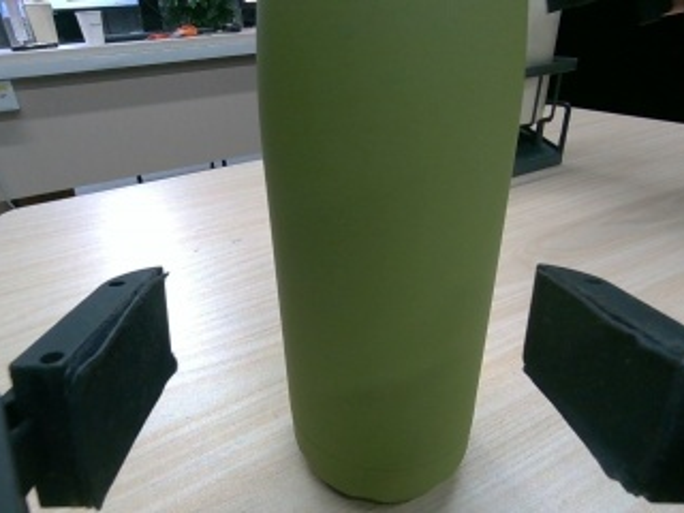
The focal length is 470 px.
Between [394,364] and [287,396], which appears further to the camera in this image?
[287,396]

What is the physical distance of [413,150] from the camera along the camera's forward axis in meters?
0.109

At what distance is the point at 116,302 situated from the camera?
0.268 feet

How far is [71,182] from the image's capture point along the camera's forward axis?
1.481 metres

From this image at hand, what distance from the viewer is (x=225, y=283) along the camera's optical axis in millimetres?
320

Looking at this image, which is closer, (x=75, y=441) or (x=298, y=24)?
(x=75, y=441)

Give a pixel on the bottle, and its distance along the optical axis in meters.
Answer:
[387, 246], 0.120 meters

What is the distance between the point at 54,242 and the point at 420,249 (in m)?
0.383

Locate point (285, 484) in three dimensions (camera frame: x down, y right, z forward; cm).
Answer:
(8.9, -2.2, 18.0)

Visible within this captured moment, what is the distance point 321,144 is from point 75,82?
156.9cm

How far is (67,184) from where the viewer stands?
147.5cm

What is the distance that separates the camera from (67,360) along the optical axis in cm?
6.4

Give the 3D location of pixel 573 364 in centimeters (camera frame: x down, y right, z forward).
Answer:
(2.0, 4.3, 8.9)

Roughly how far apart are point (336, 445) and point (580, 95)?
121.1 cm

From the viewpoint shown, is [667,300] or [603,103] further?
[603,103]

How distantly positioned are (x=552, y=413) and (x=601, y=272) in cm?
14.4

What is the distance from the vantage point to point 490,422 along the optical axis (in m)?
0.206

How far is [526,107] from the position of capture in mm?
455
